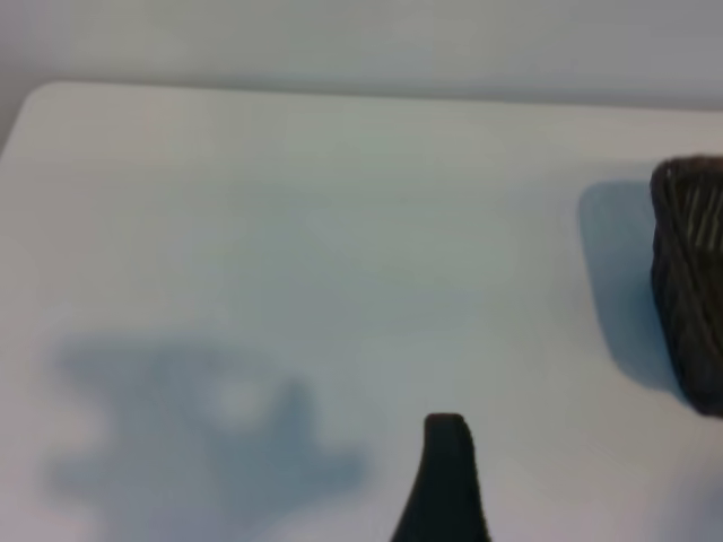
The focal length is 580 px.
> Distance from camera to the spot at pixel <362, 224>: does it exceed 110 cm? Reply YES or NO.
NO
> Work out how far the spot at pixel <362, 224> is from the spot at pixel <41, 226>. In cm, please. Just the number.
28.4
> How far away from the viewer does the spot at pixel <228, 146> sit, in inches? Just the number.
23.4
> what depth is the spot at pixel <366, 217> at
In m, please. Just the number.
0.553
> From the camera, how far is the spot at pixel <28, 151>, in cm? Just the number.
57.0
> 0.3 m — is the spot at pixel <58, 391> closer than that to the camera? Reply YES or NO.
NO
